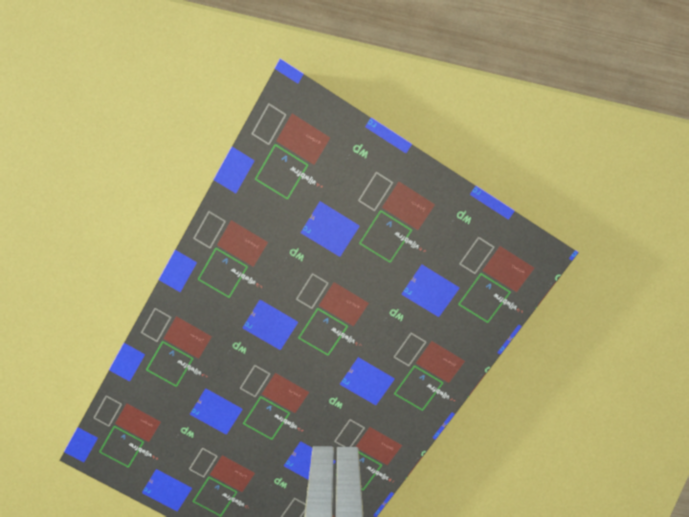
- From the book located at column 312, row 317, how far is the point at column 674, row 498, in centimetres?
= 23.3
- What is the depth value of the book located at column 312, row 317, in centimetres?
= 23.8
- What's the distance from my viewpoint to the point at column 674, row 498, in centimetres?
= 28.2
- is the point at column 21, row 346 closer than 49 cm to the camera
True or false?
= True
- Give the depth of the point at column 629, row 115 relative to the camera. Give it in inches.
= 9.2
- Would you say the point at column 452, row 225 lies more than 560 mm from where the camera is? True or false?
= False
